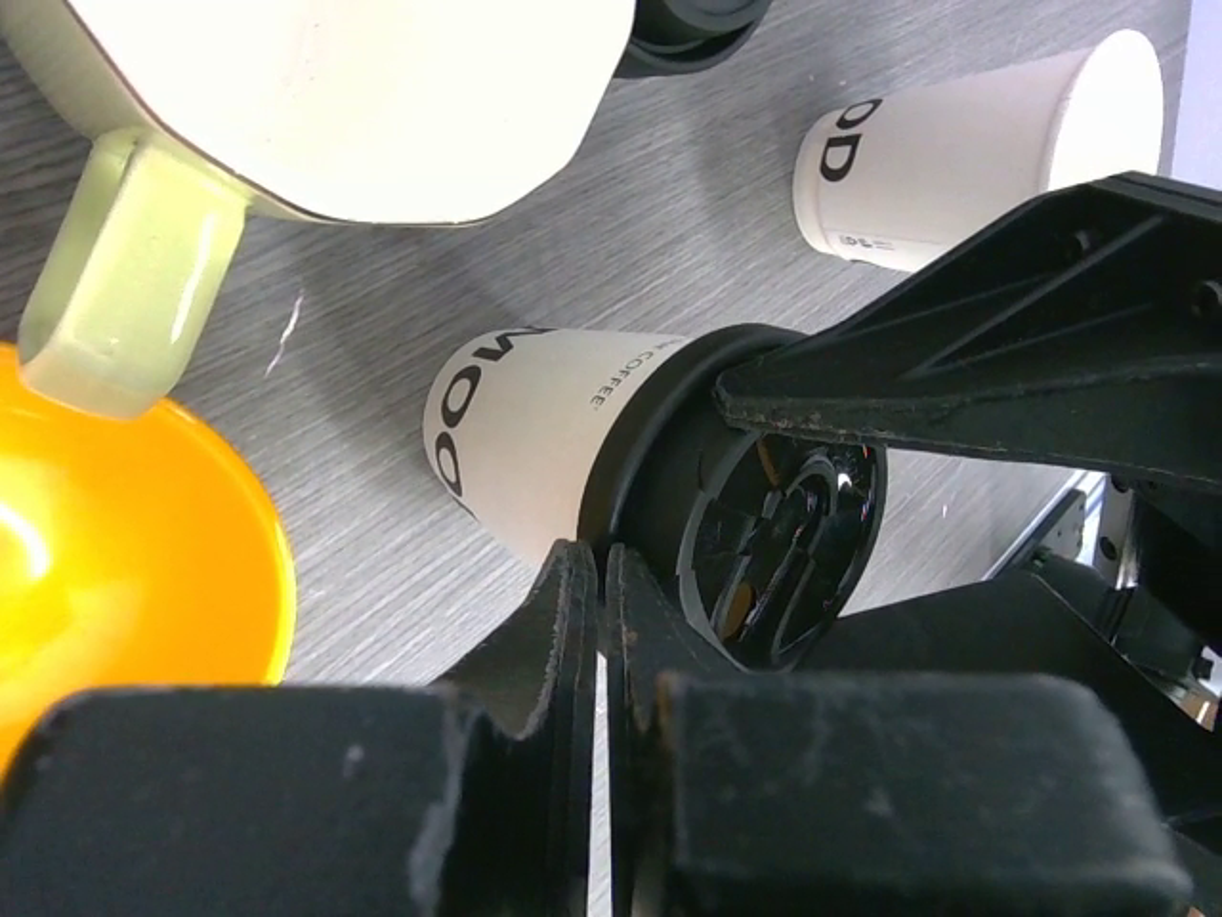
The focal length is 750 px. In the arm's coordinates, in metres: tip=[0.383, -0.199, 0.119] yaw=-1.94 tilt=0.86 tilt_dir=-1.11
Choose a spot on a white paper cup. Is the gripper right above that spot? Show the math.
White paper cup: at (527, 440)
Spot straight below the gripper: (518, 514)
Error right in the picture ≈ 0.007 m
Error up in the picture ≈ 0.016 m
Picture right, in the arm's axes = (cos(yaw), sin(yaw)) = (cos(-1.94), sin(-1.94)) = (-0.361, -0.933)
Picture up, in the arm's axes = (-sin(yaw), cos(yaw)) = (0.933, -0.361)
Move = error right × picture right + error up × picture up = 0.007 × (-0.361, -0.933) + 0.016 × (0.933, -0.361) = (0.012, -0.012) m
Target = tip + move = (0.383, -0.199) + (0.012, -0.012) = (0.395, -0.211) m
Distance to move = √(0.012² + (-0.012)²) = 0.017 m
Lined up (within 0.02 m)? 0.017 < 0.02, so yes
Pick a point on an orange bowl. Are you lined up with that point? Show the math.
Orange bowl: at (125, 535)
Spot straight below the gripper: (518, 514)
Error right in the picture ≈ -0.072 m
Error up in the picture ≈ -0.003 m
Picture right, in the arm's axes = (cos(yaw), sin(yaw)) = (cos(-1.94), sin(-1.94)) = (-0.361, -0.933)
Picture up, in the arm's axes = (-sin(yaw), cos(yaw)) = (0.933, -0.361)
Move = error right × picture right + error up × picture up = -0.072 × (-0.361, -0.933) + (-0.003) × (0.933, -0.361) = (0.023, 0.068) m
Target = tip + move = (0.383, -0.199) + (0.023, 0.068) = (0.406, -0.131) m
Distance to move = √(0.023² + 0.068²) = 0.072 m
Lined up (within 0.02 m)? 0.072 ≥ 0.02, so no
